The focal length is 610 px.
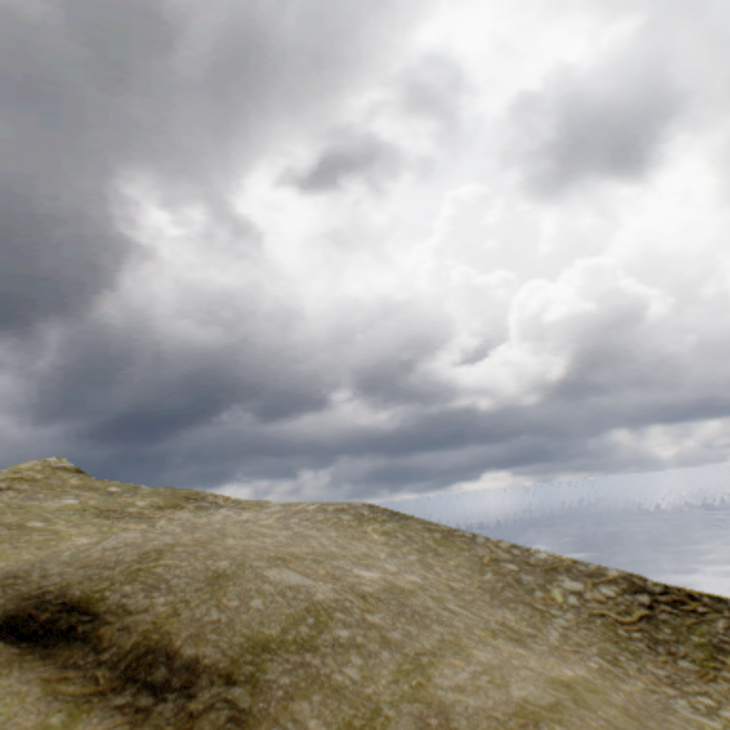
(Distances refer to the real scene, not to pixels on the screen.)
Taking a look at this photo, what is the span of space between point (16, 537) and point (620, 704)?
24.6 m

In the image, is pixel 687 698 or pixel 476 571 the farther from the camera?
pixel 476 571

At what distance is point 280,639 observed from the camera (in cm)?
1638

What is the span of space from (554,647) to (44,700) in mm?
18264

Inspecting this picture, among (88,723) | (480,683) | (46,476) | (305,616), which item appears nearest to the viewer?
(88,723)

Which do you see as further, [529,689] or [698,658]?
[698,658]

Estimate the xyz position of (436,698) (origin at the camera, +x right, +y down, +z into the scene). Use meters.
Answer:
(1.55, 7.83, 14.89)

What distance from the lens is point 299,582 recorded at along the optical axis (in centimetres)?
1994

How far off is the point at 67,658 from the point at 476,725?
10373mm

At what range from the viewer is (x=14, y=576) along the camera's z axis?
66.8 feet

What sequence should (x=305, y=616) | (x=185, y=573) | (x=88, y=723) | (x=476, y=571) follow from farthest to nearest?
(x=476, y=571)
(x=185, y=573)
(x=305, y=616)
(x=88, y=723)

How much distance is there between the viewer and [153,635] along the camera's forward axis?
1593 centimetres

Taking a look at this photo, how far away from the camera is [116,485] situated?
47.2 m

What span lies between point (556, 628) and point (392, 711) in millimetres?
15142

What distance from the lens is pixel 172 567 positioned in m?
19.5

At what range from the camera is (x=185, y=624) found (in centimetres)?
1629

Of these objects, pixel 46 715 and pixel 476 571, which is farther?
pixel 476 571

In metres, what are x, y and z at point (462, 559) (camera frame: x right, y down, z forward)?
(4.88, 10.26, 32.98)

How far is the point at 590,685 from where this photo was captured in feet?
64.8

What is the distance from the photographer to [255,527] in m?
27.8

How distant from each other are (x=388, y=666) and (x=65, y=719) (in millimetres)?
7736

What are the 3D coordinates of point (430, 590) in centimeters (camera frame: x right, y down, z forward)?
(248, 923, 2565)

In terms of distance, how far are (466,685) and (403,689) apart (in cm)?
161
